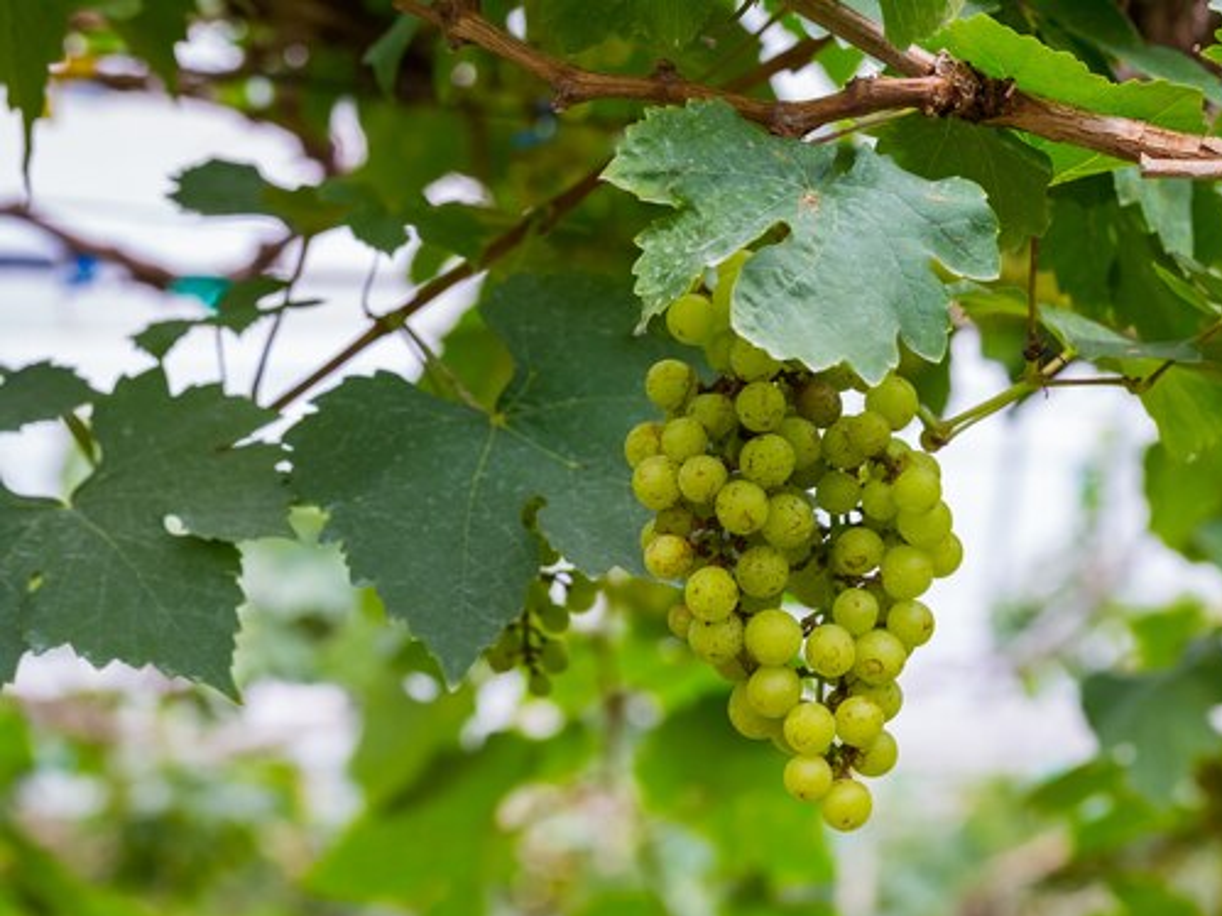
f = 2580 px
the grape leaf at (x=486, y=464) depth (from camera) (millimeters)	828
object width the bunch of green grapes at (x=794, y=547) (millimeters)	84
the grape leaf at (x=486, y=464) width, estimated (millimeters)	121
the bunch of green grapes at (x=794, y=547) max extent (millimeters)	162
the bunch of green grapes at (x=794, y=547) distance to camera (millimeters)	743
